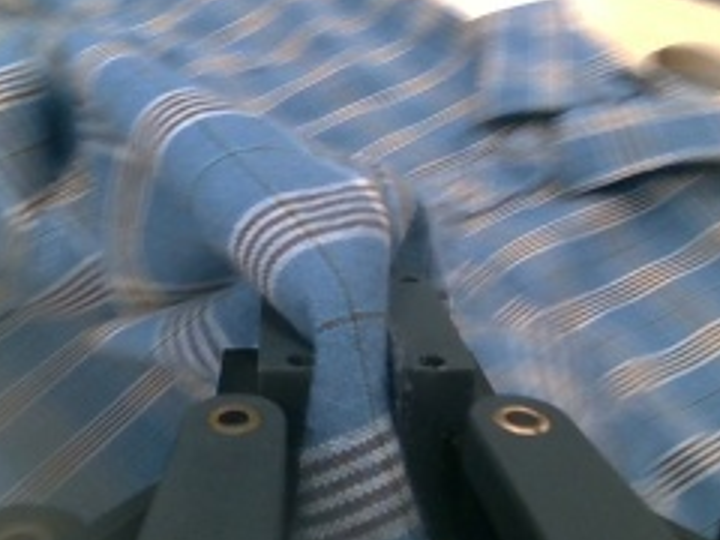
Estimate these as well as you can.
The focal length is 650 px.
Seen from the camera, the spot at (649, 367) lies at a depth of 23.1 centimeters.
Between the spot at (538, 79) and the spot at (442, 19), the distance is 7.5 centimeters.
Along the camera's viewing axis, the spot at (655, 226) is 28.1 centimeters out.
Measured from the camera, the spot at (97, 448) is 20.1 centimeters away.
The spot at (538, 79) sits 32.3 centimeters from the camera.
Measured from the camera, the closer of the spot at (442, 19) and the spot at (397, 166) is the spot at (397, 166).
Straight-line distance, the spot at (469, 109) to the spot at (649, 367): 15.5 centimeters.
Along the camera's viewing axis, the spot at (469, 109) is 32.9 centimeters out.
